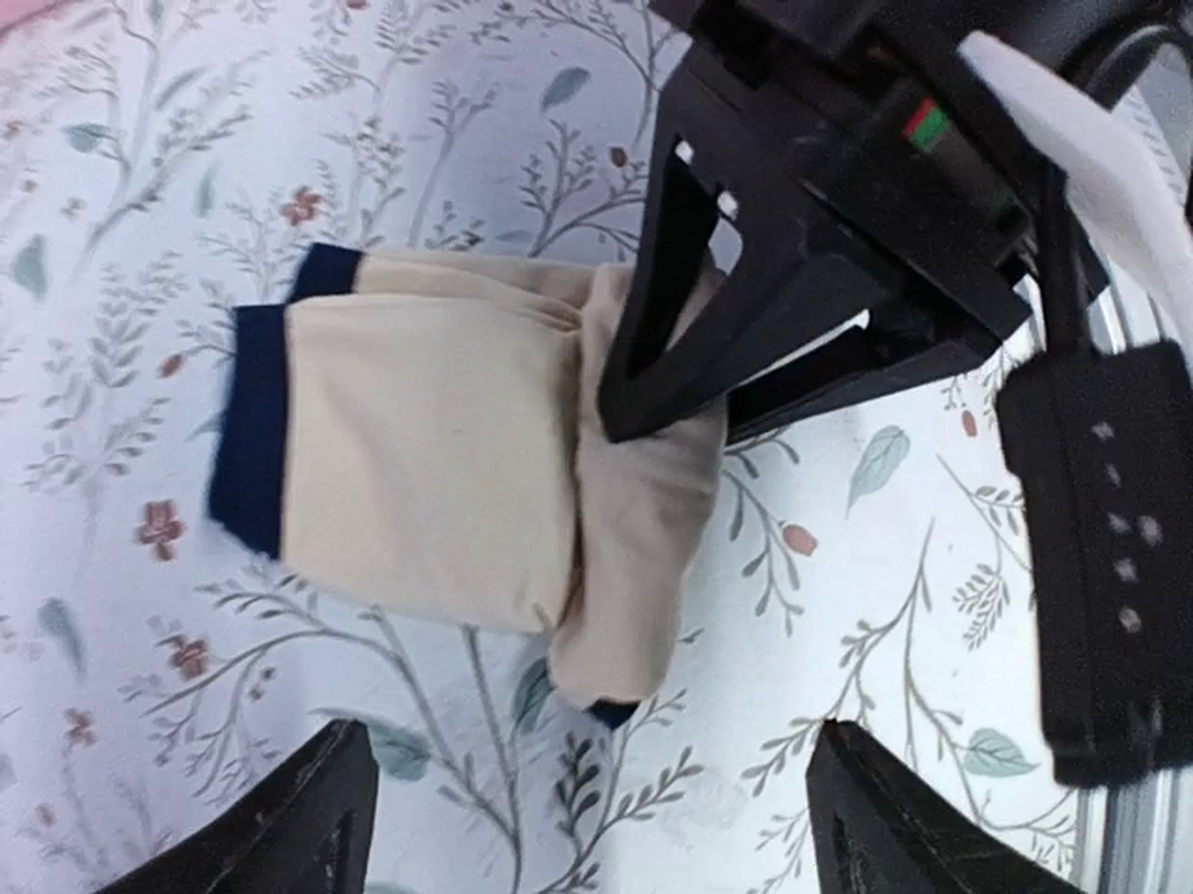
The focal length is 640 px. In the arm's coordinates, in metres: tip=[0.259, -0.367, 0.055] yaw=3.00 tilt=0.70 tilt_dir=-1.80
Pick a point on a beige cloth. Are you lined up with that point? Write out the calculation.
Beige cloth: pixel (450, 455)
Going straight down, the gripper lands at: (578, 708)
Error right in the picture ≈ -0.031 m
Error up in the picture ≈ 0.060 m
Picture right, in the arm's axes = (cos(yaw), sin(yaw)) = (cos(3.00), sin(3.00)) = (-0.990, 0.141)
Picture up, in the arm's axes = (-sin(yaw), cos(yaw)) = (-0.141, -0.990)
Move = error right × picture right + error up × picture up = -0.031 × (-0.990, 0.141) + 0.060 × (-0.141, -0.990) = (0.022, -0.064) m
New position = tip + move = (0.259, -0.367) + (0.022, -0.064) = (0.281, -0.431) m
Length of the move = √(0.022² + (-0.064)²) = 0.068 m
Lined up (within 0.02 m)? 0.068 ≥ 0.02, so no
